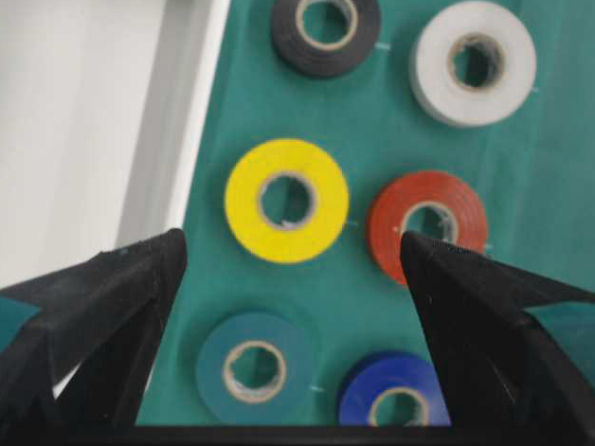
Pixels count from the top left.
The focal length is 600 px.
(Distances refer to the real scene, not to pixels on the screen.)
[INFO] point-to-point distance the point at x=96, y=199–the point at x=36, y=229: 41 mm
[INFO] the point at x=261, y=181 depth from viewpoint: 364 mm
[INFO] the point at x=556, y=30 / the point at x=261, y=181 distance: 222 mm
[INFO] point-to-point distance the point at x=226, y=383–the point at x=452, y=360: 254 mm
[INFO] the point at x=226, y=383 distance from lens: 364 mm
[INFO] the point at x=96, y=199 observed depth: 378 mm
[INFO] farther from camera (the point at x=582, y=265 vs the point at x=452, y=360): the point at x=582, y=265
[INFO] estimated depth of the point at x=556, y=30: 401 mm
